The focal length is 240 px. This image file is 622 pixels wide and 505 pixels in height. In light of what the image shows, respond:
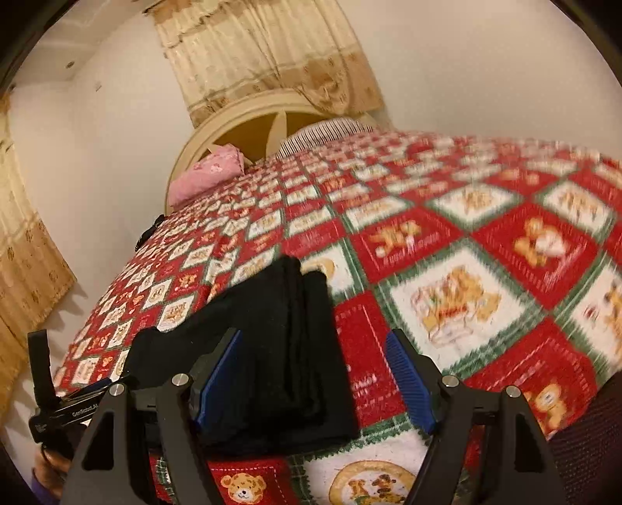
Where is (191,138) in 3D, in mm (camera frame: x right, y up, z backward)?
(-985, 1029, -1532)

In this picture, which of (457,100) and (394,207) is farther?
(457,100)

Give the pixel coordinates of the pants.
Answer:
[287, 330]

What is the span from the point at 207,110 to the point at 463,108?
6.218 ft

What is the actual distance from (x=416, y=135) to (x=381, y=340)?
0.981m

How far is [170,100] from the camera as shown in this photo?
4.395ft

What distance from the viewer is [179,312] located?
0.351 m

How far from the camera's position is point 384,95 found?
4.866 feet

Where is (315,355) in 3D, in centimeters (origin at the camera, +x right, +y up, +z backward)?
(0.1, -5.8, -15.0)

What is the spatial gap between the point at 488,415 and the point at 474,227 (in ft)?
0.547

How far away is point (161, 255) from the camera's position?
658 mm

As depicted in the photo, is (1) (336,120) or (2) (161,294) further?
(1) (336,120)

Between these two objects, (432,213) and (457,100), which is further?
(457,100)

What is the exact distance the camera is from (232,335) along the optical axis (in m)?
0.107

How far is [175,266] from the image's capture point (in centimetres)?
51.2

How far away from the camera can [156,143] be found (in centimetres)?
151.1

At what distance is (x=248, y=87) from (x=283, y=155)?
0.758 metres

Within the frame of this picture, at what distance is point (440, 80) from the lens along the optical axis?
117.5cm
